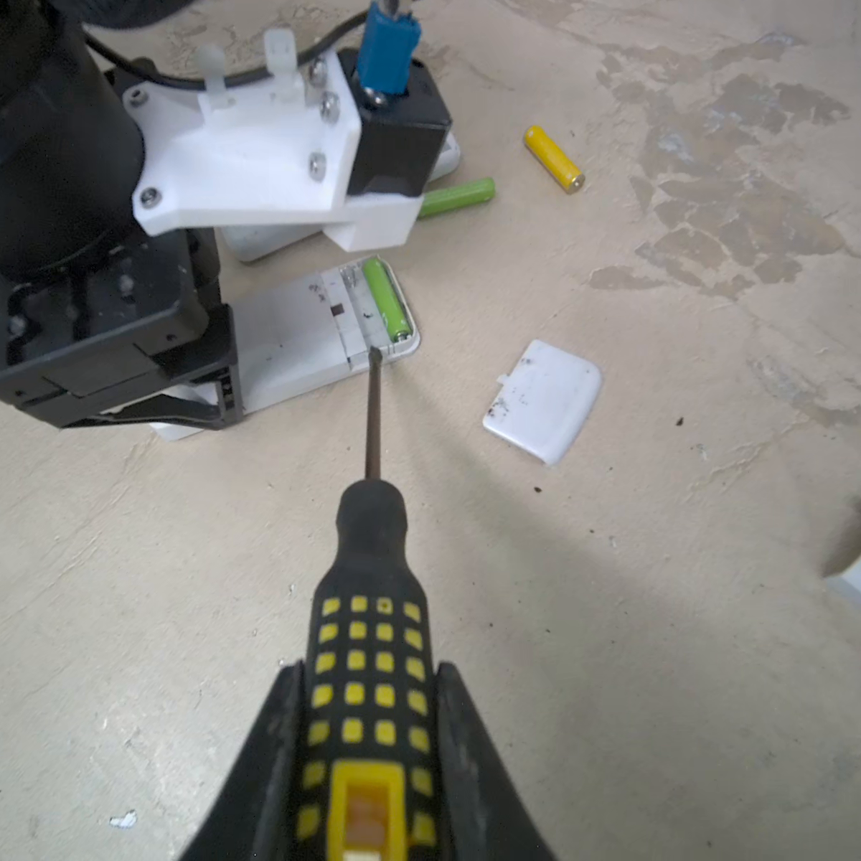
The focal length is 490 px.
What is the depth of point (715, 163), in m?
0.252
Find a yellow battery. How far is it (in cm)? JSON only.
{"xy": [547, 151], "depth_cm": 25.6}
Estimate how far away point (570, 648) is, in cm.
17.8
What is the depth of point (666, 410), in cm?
20.7
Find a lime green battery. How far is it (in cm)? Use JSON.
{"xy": [374, 270], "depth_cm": 23.6}
